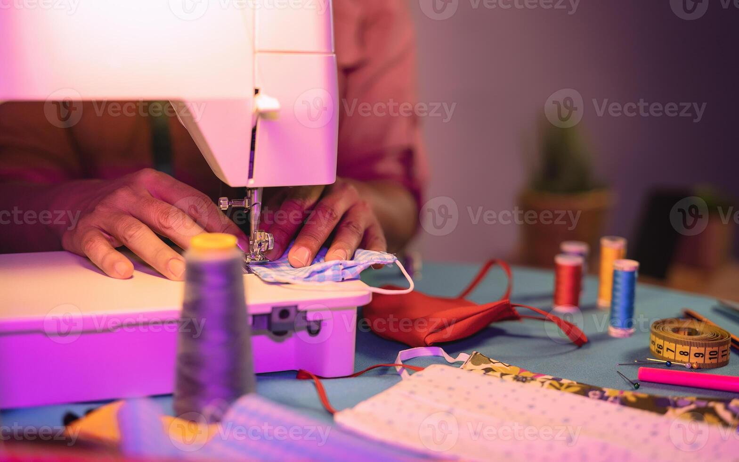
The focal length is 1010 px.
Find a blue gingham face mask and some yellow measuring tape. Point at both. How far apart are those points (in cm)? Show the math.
Blue gingham face mask: pixel (327, 270), depth ≈ 79.4 cm
Yellow measuring tape: pixel (690, 343), depth ≈ 81.9 cm
Offset in the image plane ≈ 29.8 cm
Depth offset = 81.9 − 79.4 = 2.5 cm
Straight-line distance = √(offset in the image plane² + depth offset²) = √(29.8² + 2.5²) = 29.9 cm
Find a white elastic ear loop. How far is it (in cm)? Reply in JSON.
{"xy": [344, 289], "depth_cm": 77.3}
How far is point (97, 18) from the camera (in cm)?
75.0
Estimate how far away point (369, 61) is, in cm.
126.8
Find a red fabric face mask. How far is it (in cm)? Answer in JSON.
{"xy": [450, 316], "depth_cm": 85.9}
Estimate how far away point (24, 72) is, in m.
0.743
